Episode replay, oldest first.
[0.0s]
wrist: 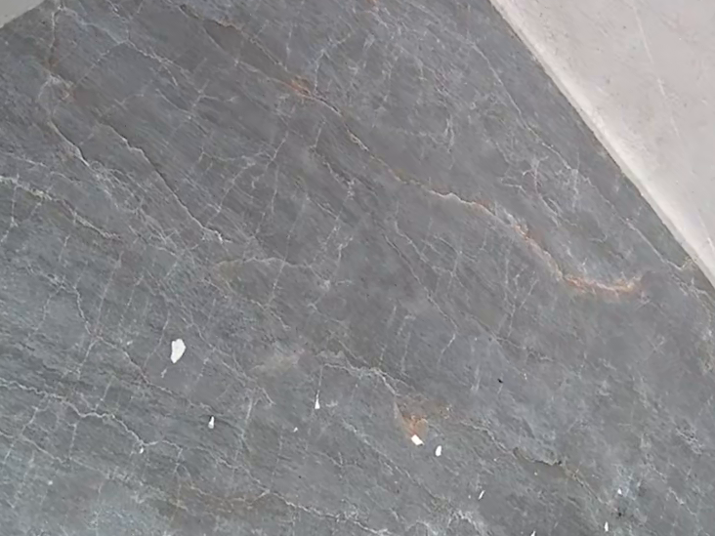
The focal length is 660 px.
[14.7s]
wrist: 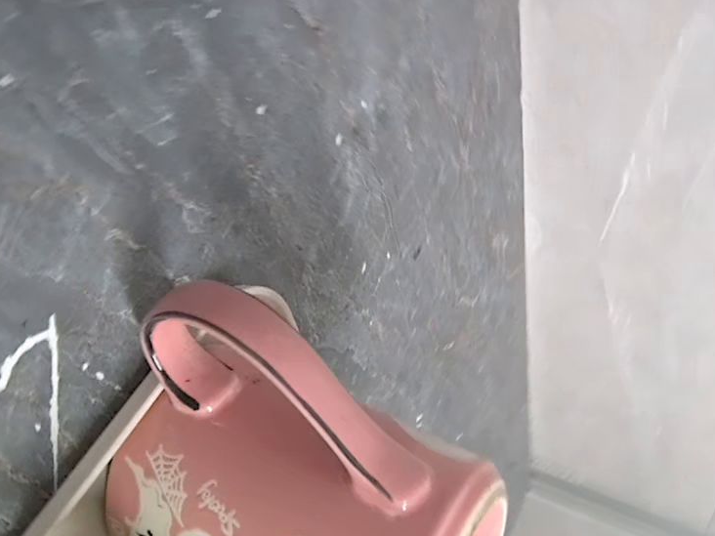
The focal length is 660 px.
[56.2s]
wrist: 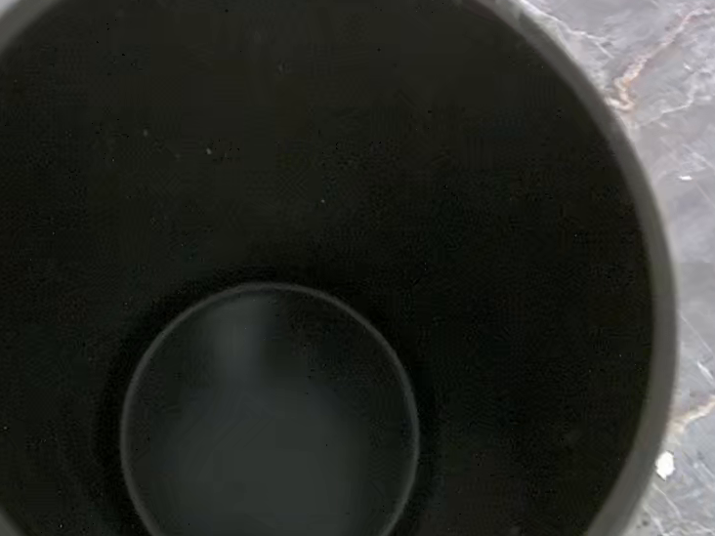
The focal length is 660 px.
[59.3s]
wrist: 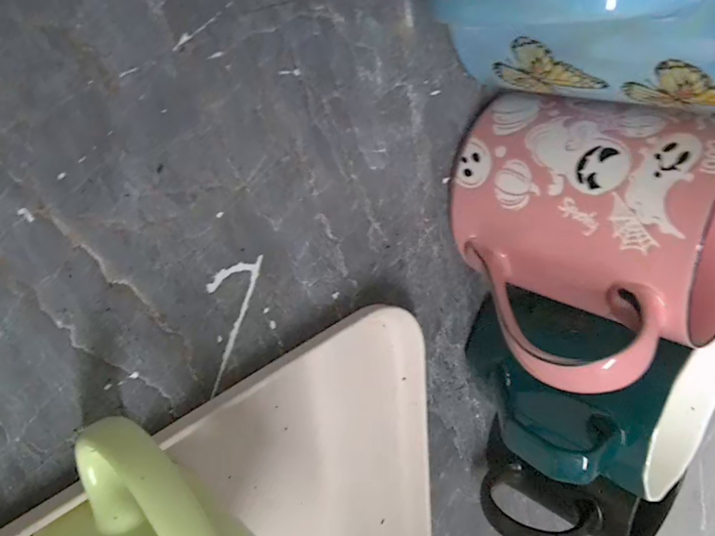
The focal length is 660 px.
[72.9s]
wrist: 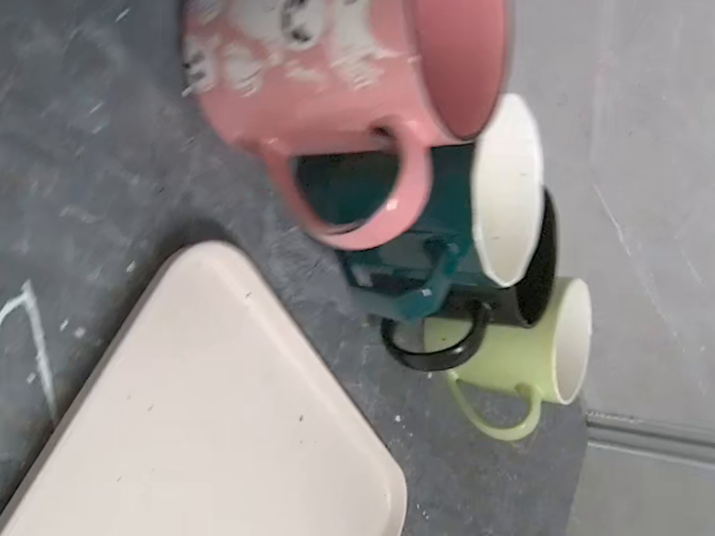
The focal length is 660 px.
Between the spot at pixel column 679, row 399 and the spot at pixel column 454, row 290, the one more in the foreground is the spot at pixel column 454, row 290.
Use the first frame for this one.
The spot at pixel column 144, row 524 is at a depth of 257 mm.
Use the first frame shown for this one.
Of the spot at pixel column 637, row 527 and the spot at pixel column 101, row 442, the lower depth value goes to the spot at pixel column 101, row 442.
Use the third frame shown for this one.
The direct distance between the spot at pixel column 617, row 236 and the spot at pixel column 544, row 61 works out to 22 mm.
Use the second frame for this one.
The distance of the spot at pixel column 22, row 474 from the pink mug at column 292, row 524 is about 87 mm.
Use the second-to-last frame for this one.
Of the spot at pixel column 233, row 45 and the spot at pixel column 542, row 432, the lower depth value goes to the spot at pixel column 233, row 45.
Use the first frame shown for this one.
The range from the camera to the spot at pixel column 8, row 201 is 276 mm.
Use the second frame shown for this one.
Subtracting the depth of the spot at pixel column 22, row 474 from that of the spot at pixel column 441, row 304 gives 273 mm.
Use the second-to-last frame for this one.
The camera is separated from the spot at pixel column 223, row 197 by 232 mm.
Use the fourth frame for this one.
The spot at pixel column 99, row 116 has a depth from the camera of 196 mm.
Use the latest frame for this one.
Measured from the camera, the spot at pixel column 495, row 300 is 384 mm away.
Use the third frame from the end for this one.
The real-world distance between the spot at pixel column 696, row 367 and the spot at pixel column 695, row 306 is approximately 17 mm.
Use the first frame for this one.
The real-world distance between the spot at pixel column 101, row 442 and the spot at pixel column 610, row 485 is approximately 295 mm.
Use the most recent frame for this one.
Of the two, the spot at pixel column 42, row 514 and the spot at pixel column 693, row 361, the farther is the spot at pixel column 693, row 361.
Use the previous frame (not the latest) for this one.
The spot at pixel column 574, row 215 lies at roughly 273 mm from the camera.
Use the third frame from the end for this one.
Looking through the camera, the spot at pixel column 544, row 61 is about 83 mm away.
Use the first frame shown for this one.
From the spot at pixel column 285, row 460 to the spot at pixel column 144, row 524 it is 69 mm.
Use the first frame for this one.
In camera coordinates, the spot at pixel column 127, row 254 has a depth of 293 mm.
